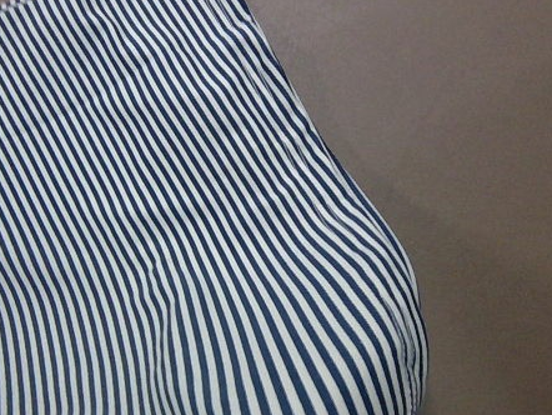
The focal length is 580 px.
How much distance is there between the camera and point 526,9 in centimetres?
37.4

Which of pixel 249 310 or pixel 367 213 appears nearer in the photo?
pixel 249 310

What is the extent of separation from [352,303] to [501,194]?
0.127m

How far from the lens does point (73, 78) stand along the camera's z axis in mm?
368

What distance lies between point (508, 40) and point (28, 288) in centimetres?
32.9

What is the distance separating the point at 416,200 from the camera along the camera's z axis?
0.343 meters

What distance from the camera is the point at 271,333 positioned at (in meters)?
0.264

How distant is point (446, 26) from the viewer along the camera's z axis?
375 mm

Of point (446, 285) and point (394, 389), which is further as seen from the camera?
point (446, 285)

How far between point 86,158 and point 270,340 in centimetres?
16.9

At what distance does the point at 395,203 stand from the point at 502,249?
0.065m

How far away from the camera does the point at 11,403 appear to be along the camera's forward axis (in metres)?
0.316

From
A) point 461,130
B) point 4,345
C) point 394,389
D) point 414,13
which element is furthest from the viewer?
point 414,13

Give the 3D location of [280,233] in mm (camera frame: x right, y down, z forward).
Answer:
(2, 14, 320)

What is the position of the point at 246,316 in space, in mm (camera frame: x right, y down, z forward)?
(-14, 52, 273)

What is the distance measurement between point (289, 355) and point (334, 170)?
0.137 m

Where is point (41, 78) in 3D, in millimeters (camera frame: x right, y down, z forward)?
(-151, -83, 372)

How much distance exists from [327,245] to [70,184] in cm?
15.9

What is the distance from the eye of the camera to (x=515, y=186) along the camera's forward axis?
343 millimetres

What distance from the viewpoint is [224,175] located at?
34.5 cm

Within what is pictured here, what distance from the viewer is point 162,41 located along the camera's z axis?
37.0 centimetres

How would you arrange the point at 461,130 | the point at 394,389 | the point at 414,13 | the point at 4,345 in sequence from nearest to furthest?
the point at 394,389, the point at 4,345, the point at 461,130, the point at 414,13
